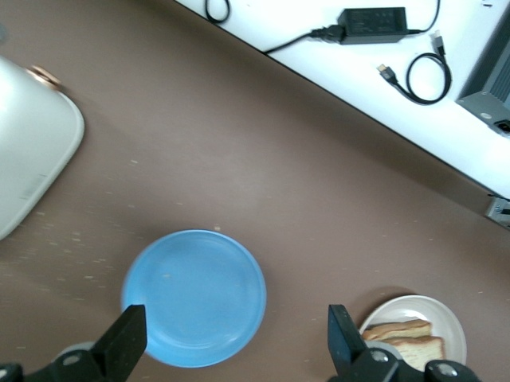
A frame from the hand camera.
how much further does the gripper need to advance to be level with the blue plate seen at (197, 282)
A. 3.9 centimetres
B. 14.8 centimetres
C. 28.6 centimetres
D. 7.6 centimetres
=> C.
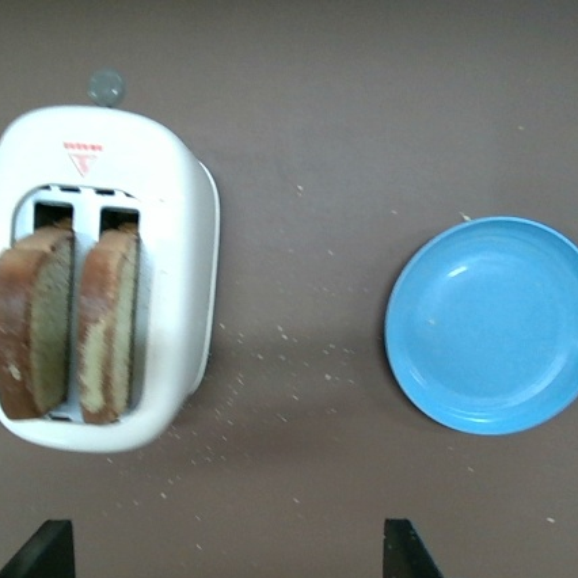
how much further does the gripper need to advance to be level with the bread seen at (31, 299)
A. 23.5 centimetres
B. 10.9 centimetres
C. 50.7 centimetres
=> B.
